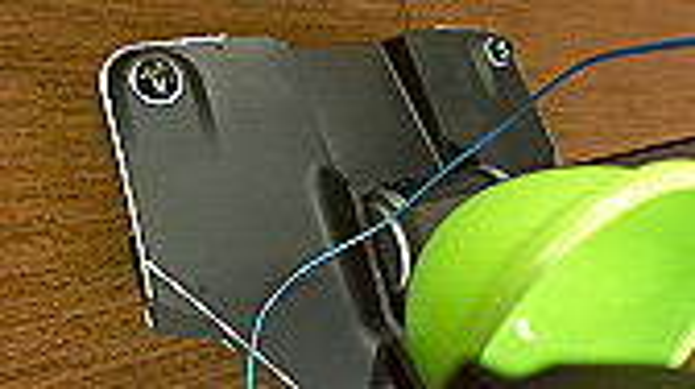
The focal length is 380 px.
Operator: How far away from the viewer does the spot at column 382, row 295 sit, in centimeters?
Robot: Close to 41 centimeters.
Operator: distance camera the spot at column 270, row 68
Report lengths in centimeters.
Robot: The depth is 49 centimeters.
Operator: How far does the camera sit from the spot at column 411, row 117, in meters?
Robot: The camera is 0.59 meters from the spot at column 411, row 117.
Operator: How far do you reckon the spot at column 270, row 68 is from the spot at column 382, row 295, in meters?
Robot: It comes to 0.32 meters.
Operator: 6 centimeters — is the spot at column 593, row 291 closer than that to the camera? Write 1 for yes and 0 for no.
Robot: 0
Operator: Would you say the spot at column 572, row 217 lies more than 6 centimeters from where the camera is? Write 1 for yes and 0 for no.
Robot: 1
